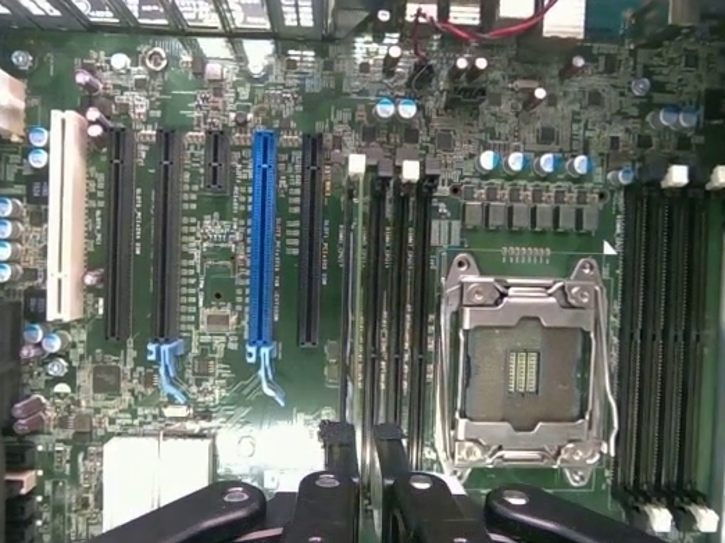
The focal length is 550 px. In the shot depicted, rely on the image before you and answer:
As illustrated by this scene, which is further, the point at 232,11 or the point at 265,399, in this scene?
the point at 265,399

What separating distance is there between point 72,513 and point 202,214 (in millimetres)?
143

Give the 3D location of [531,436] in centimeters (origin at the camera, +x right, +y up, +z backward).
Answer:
(7.4, -7.3, -24.3)

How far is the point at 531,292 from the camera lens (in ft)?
0.79

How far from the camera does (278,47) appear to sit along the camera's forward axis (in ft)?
0.77

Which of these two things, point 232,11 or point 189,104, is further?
point 189,104

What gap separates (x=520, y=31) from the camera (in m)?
0.23

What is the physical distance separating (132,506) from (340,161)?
0.17 m

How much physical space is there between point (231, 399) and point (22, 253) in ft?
0.36

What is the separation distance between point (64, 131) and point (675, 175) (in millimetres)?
253

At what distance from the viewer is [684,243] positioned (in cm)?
24.9

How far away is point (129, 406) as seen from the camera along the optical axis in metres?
0.23

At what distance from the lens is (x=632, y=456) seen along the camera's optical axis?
0.25 m

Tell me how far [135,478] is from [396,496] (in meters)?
0.16

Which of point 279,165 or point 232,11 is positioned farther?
point 279,165

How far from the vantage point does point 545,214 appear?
240mm

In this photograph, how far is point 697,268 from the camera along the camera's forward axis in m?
0.25

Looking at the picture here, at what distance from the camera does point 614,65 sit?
9.73 inches

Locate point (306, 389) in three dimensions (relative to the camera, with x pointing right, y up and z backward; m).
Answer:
(-0.025, -0.052, -0.240)

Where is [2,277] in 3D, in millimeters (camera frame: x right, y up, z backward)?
(-150, -2, -220)

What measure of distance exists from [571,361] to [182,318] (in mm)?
172
